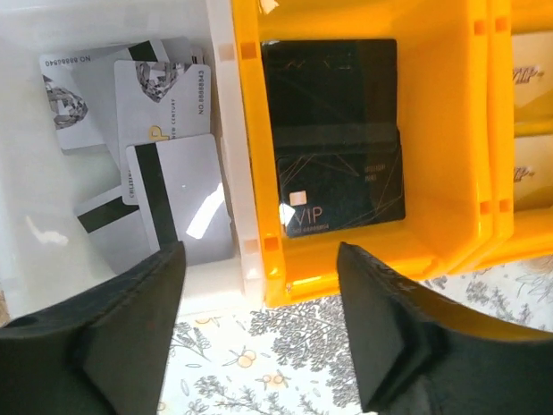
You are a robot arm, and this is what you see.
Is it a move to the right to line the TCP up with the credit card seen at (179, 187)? No
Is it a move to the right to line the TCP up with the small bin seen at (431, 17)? Yes
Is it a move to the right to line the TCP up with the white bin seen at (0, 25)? No
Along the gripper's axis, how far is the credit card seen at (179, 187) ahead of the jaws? The credit card seen at (179, 187): 8.8 centimeters.
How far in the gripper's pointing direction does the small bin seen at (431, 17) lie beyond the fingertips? 13.4 centimeters along the approach axis.
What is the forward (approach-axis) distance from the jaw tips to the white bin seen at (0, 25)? Something like 9.9 centimeters.
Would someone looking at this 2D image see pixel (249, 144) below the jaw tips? No.
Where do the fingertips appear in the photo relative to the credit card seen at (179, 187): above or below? The fingertips appear below the credit card seen at (179, 187) in the photo.
